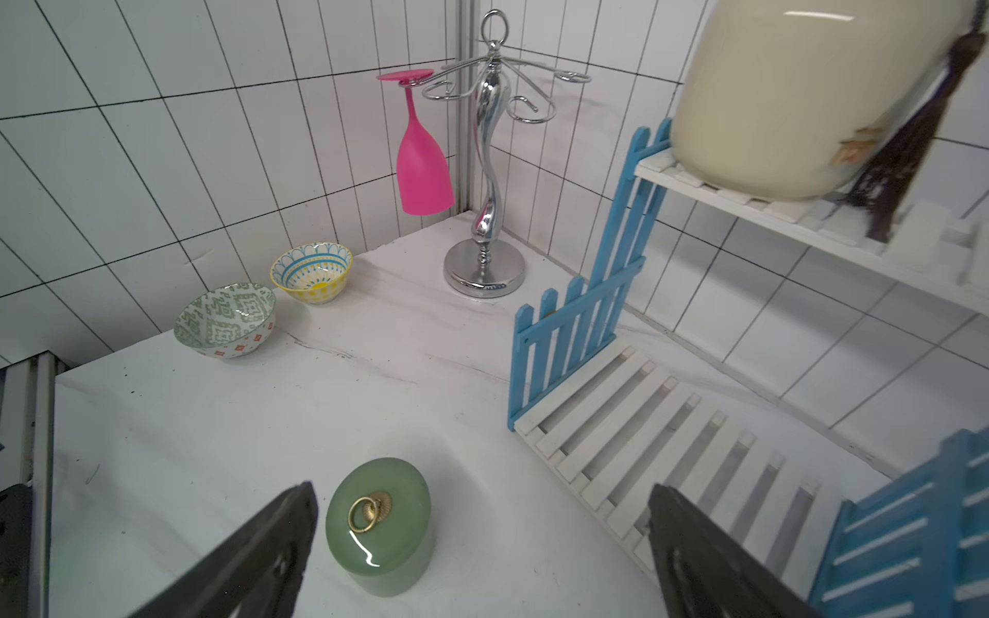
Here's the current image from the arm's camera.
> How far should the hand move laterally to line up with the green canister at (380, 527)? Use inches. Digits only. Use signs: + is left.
3.1
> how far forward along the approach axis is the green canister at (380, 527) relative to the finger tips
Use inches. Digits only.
4.0
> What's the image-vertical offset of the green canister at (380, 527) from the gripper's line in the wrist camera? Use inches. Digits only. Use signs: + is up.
-6.5
